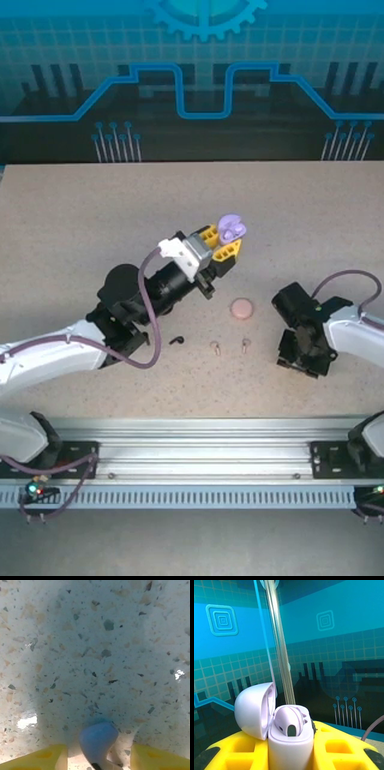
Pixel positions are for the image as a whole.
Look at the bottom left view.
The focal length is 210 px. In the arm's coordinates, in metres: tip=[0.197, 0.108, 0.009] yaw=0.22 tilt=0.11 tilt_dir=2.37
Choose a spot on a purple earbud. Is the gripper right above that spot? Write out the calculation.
Purple earbud: at (100, 748)
Going straight down, the gripper lands at: (98, 754)
Offset right in the picture ≈ 0.001 m
Offset up in the picture ≈ 0.009 m
Picture right, in the arm's axes = (cos(yaw), sin(yaw)) = (cos(0.22), sin(0.22)) = (0.976, 0.218)
Picture up, in the arm's axes = (-sin(yaw), cos(yaw)) = (-0.218, 0.976)
Move = offset right * picture right + offset up * picture up = 0.001 * (0.976, 0.218) + 0.009 * (-0.218, 0.976) = (-0.001, 0.009) m
Goal = tip + move = (0.197, 0.108) + (-0.001, 0.009) = (0.196, 0.117) m
Length of the move = sqrt((-0.001)^2 + 0.009^2) = 0.009 m
Lined up (within 0.02 m)? 0.009 < 0.02, so yes
